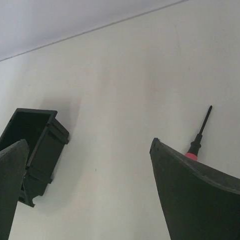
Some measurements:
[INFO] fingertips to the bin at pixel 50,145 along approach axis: 143 mm
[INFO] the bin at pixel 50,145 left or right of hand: left
